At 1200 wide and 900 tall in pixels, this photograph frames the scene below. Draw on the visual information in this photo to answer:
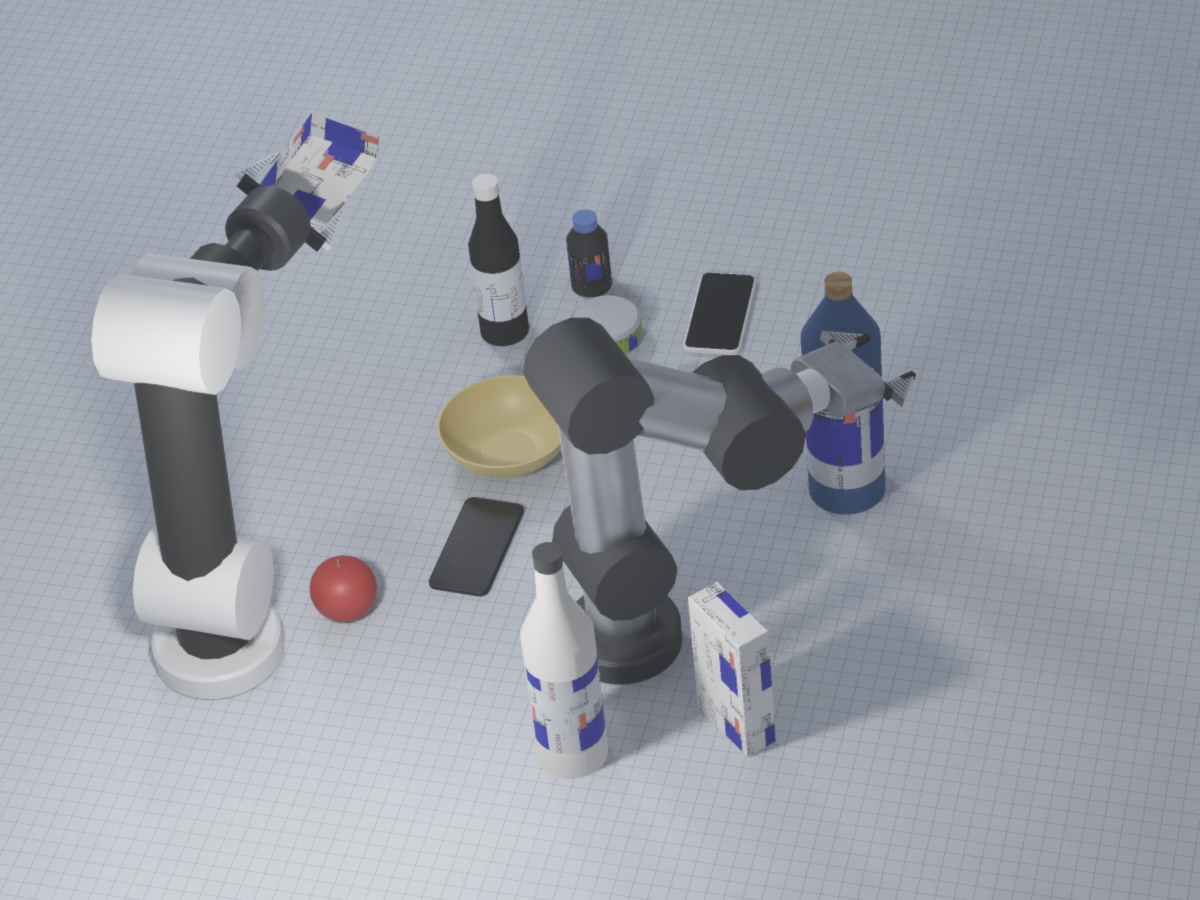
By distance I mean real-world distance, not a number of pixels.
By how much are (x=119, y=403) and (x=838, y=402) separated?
3.233 ft

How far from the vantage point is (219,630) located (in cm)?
363.1

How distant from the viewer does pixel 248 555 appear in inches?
142.41

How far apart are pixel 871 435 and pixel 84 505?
0.927m

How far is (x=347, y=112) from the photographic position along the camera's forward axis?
4451 mm

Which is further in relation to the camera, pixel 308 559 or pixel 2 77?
pixel 2 77

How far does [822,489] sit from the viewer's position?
149.98 inches

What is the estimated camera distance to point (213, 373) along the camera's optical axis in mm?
3449

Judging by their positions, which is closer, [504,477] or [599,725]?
[599,725]

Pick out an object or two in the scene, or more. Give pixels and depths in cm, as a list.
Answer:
- phone (476, 546): 382.1 cm

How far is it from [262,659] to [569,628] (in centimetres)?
42.5

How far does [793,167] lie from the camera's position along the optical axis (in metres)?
4.290

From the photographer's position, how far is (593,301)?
4.076 metres

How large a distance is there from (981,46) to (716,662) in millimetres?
1251

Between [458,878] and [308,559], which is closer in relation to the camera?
[458,878]

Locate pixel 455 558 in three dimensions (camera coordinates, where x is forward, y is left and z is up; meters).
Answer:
(3.810, 0.163, -0.123)

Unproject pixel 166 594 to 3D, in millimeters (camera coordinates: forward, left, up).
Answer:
(3620, 466, -155)

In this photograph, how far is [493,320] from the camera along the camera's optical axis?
159.67 inches
